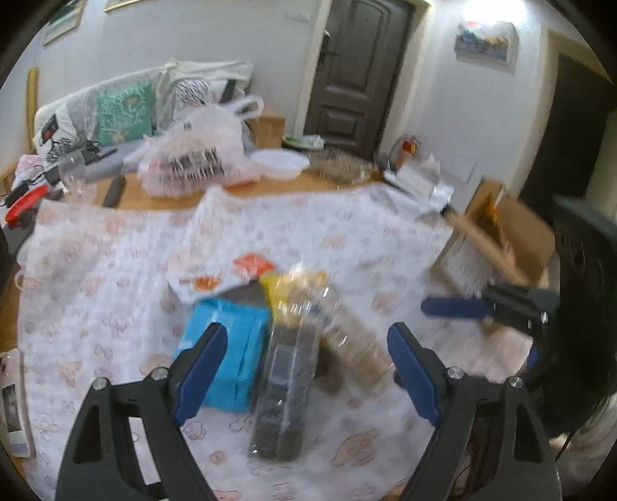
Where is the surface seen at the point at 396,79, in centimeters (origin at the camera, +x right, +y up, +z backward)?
(85.4, 175.1, -166.5)

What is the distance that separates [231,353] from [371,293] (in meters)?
0.20

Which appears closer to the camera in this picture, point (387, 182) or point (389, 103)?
point (387, 182)

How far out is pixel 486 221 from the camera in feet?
1.01

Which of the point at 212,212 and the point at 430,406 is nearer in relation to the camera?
the point at 430,406

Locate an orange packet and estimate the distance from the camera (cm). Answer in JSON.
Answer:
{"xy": [489, 208], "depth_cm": 30.1}

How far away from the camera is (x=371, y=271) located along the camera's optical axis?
33.4 cm

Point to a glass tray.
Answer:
[339,170]

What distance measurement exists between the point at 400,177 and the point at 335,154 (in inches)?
8.69

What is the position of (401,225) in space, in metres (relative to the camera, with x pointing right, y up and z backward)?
(0.192, 0.072, -0.455)

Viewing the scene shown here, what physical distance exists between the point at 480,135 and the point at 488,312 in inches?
73.31

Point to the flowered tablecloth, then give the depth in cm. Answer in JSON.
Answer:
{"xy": [115, 270], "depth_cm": 24.2}

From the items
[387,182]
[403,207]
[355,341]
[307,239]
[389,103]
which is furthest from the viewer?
[389,103]

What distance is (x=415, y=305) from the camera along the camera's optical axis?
0.30m

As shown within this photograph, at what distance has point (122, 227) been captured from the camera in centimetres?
29.5

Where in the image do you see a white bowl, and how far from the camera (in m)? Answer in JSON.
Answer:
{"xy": [279, 162], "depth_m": 0.526}

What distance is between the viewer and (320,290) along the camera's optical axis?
0.23 metres

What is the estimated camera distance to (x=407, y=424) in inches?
6.85

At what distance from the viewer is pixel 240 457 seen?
13.5cm

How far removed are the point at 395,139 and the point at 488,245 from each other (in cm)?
215.2

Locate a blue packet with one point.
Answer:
(227,347)

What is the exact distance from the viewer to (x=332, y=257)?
0.34 meters

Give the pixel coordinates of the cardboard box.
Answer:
(501, 239)
